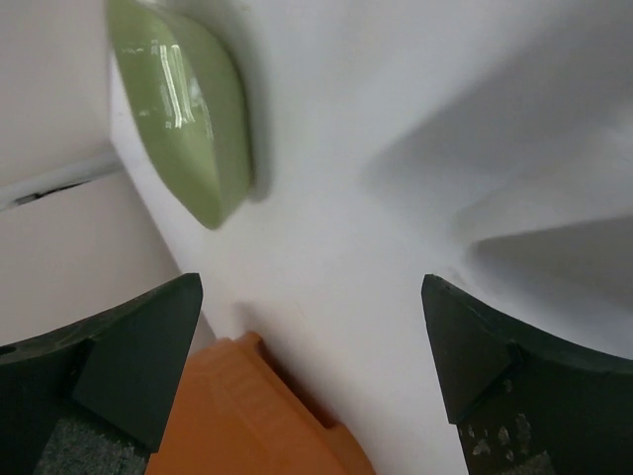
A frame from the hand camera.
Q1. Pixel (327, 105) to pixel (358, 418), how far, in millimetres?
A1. Approximately 236 mm

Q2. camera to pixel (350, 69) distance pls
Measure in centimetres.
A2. Approximately 15.4 cm

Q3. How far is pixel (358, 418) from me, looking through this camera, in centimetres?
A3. Approximately 29.7 cm

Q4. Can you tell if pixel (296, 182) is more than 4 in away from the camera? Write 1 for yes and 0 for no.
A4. 1

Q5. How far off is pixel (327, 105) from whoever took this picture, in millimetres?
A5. Approximately 173 mm

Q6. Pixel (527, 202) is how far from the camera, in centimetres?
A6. Approximately 12.0 cm

